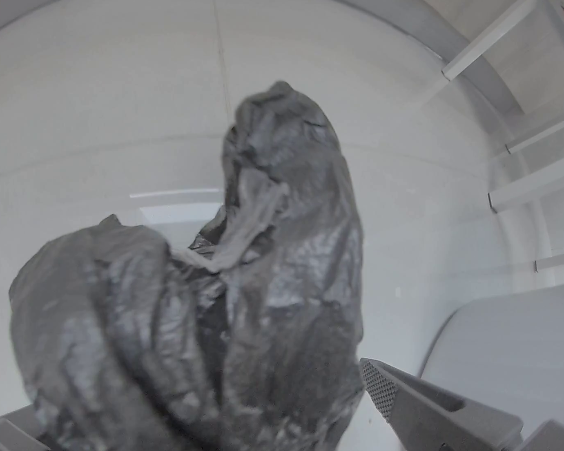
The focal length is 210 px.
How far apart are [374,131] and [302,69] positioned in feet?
0.283

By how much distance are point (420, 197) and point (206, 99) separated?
195 mm

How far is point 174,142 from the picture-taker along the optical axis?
0.394ft

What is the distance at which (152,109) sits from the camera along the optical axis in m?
0.120

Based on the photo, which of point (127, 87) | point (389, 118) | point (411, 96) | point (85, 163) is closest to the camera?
point (85, 163)

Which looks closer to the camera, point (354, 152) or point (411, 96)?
point (354, 152)

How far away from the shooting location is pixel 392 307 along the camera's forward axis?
140mm

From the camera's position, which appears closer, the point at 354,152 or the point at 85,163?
the point at 85,163

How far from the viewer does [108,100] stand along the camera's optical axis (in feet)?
0.362

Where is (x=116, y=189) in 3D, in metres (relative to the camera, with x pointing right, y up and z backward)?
(-0.100, 0.026, -0.106)

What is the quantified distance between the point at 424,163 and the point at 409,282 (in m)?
0.129

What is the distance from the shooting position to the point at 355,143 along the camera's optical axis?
0.554 feet

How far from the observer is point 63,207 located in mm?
88

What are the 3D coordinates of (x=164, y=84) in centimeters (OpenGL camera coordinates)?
(-8.2, 10.8, -12.9)

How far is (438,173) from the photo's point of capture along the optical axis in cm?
20.8

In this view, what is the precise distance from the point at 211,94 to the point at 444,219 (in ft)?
0.779

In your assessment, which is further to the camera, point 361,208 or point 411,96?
point 411,96

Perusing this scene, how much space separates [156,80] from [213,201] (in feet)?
0.354

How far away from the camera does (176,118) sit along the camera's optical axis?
12.4cm

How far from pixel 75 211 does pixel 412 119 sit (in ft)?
1.081

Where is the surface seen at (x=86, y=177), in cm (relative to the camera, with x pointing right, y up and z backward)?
(-11.8, 3.5, -9.7)

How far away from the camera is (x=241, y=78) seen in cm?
15.1

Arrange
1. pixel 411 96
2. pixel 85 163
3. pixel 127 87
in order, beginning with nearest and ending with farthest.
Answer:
pixel 85 163 → pixel 127 87 → pixel 411 96
